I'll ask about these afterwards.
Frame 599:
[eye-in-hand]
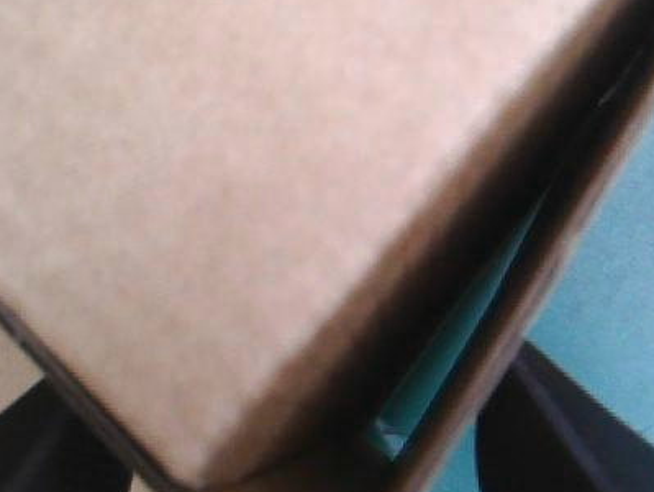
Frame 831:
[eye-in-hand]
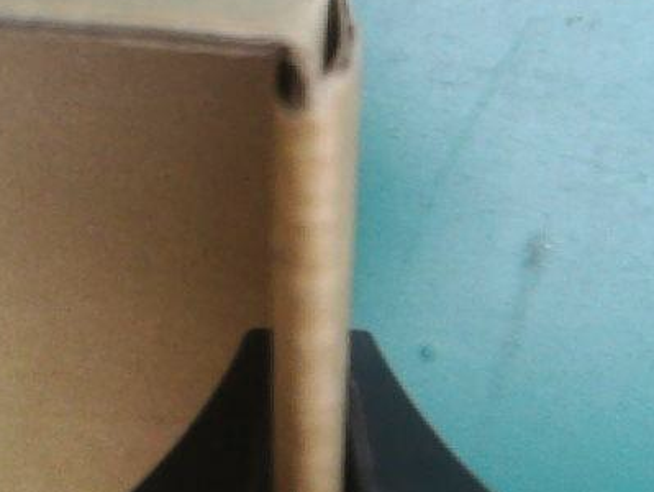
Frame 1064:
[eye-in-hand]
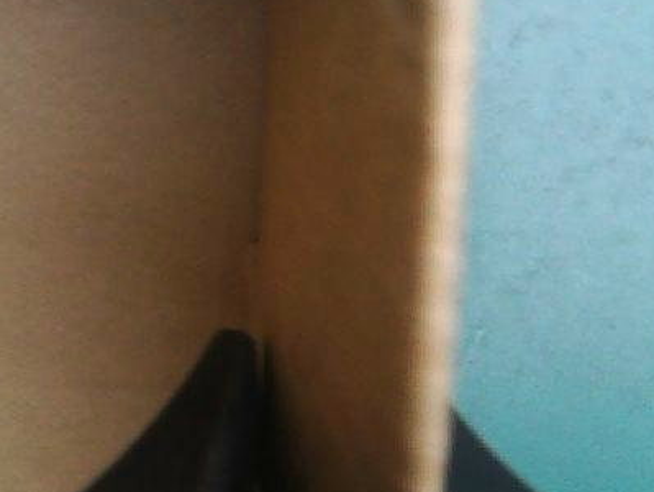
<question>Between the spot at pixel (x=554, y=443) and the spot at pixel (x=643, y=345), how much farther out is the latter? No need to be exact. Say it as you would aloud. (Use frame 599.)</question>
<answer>Fifteen centimetres.</answer>
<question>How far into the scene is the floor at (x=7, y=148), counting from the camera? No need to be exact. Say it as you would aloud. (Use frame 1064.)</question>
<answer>Fifteen centimetres.</answer>
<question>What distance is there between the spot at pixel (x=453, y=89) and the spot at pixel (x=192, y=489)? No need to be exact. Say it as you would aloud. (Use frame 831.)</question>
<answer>Fourteen centimetres.</answer>
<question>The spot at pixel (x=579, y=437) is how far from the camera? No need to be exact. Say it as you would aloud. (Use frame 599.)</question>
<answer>Nine centimetres.</answer>
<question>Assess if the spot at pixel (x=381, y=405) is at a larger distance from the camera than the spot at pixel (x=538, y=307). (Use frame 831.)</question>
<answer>Nope.</answer>
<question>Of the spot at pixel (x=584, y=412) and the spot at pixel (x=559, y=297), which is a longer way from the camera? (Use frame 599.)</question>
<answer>The spot at pixel (x=559, y=297).</answer>
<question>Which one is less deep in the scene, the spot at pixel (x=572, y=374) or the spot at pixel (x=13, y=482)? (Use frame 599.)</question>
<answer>The spot at pixel (x=13, y=482).</answer>
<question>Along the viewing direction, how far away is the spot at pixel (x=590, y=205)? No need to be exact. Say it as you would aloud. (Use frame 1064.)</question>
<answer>Seventeen centimetres.</answer>
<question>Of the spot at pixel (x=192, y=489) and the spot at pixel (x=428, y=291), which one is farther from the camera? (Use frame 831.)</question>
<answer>The spot at pixel (x=428, y=291).</answer>
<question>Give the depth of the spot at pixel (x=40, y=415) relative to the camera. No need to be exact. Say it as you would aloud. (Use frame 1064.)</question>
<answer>Sixteen centimetres.</answer>
